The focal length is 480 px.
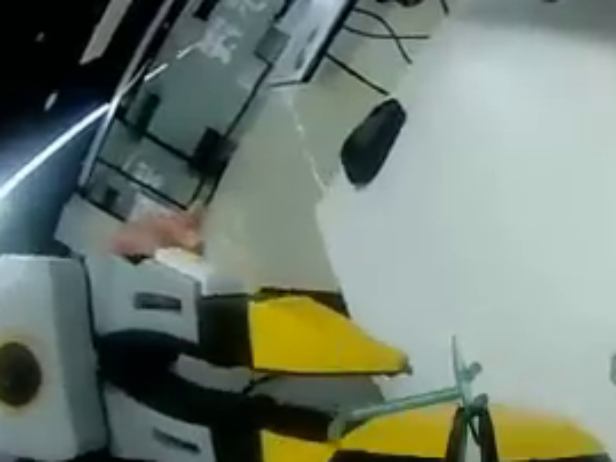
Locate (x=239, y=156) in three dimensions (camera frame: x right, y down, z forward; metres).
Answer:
(-0.858, -0.871, 5.846)

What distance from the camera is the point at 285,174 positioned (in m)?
4.204

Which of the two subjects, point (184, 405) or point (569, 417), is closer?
point (184, 405)

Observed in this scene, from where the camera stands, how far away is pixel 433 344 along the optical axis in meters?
0.304

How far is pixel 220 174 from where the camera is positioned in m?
6.006

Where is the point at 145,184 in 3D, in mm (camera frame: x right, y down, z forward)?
(-2106, -528, 5940)

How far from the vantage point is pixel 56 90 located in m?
4.936

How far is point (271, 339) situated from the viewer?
148mm

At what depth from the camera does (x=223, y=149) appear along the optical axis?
5.919 m

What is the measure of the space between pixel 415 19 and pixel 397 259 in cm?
324.9

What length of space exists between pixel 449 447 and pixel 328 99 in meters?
4.293

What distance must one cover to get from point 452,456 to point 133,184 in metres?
6.237

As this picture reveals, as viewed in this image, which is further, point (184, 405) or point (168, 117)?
point (168, 117)

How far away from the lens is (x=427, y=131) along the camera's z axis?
44.3 cm

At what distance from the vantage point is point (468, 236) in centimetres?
31.6

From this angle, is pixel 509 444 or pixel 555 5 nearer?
pixel 509 444

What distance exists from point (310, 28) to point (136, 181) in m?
5.646

